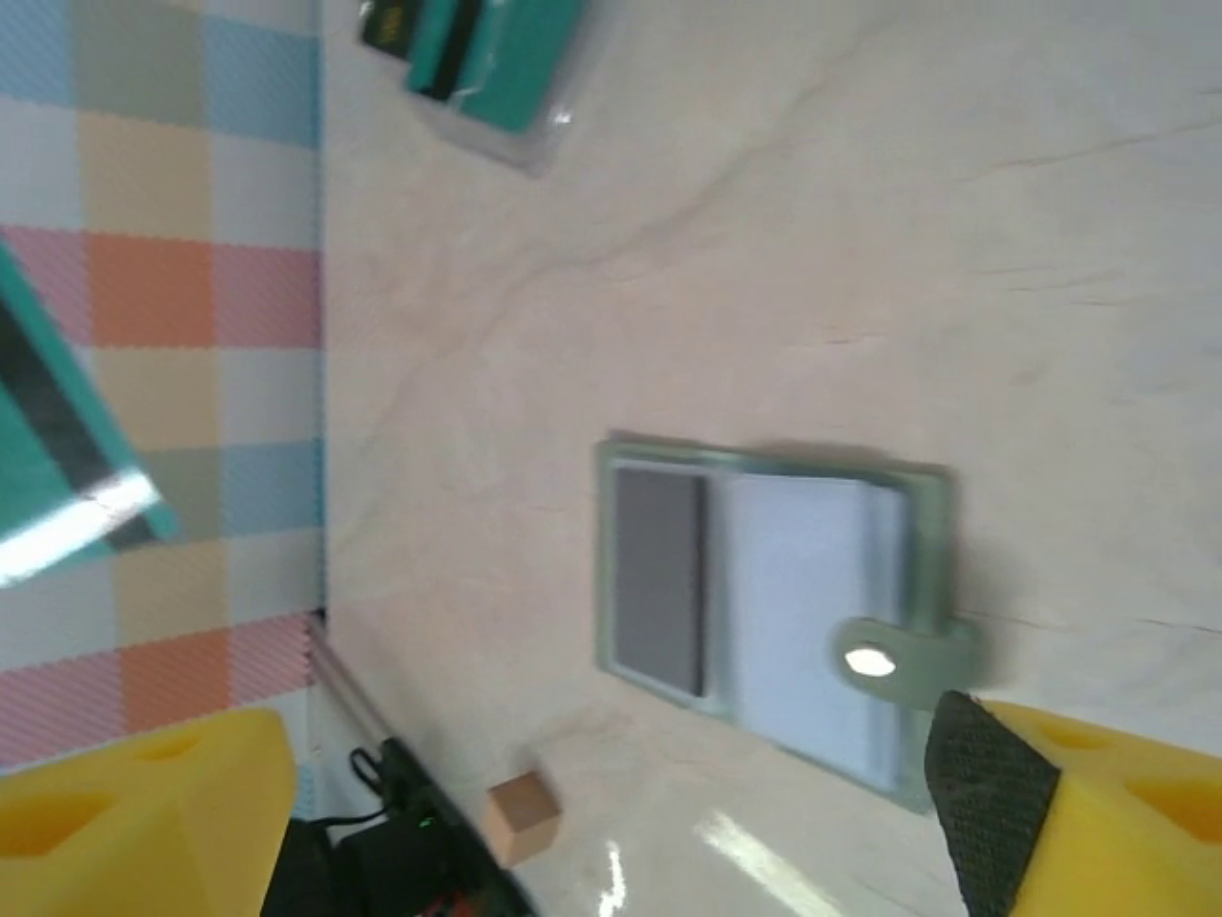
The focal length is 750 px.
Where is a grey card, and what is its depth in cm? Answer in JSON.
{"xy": [659, 574], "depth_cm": 30.1}
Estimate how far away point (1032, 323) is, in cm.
19.1
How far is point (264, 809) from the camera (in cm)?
8.6
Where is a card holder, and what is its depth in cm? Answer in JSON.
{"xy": [932, 503], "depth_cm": 21.7}
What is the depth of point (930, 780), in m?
0.09
